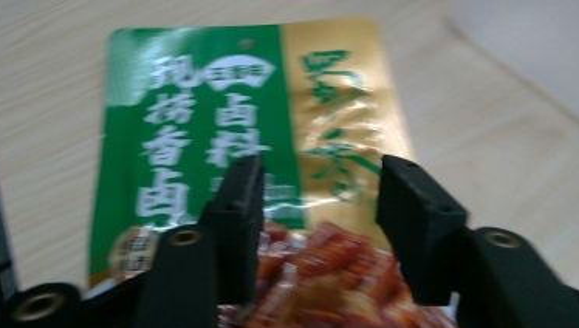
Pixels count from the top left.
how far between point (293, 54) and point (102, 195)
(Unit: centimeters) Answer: 13.0 centimeters
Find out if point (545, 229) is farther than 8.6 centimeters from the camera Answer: yes
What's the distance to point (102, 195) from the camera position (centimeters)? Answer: 17.1 centimeters
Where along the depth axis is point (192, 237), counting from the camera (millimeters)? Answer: 71 millimeters
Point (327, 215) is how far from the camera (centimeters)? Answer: 15.4 centimeters
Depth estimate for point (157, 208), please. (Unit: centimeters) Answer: 15.8 centimeters
